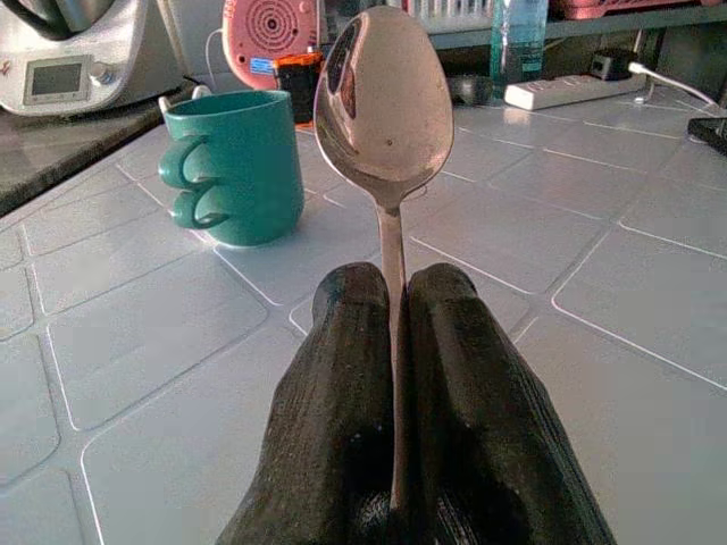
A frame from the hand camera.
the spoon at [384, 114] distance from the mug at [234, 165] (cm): 17.1
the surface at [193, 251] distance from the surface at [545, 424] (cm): 28.8
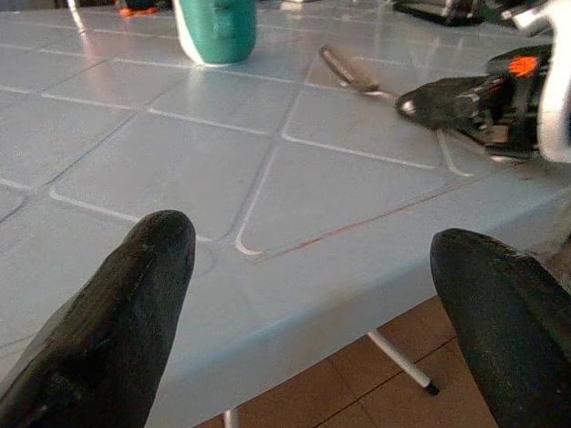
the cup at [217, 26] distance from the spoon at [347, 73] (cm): 12.6
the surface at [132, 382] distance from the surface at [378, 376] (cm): 93.7
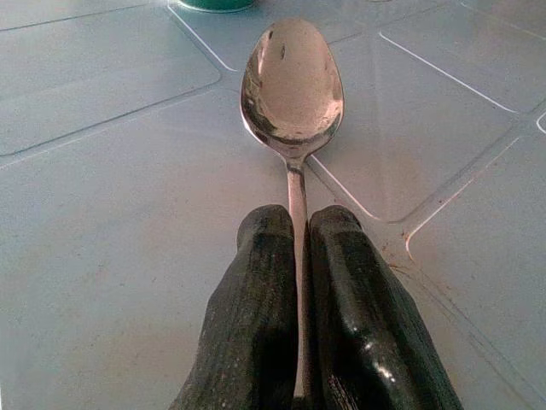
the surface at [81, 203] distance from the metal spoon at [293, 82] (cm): 9.0
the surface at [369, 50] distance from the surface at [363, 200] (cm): 12.4
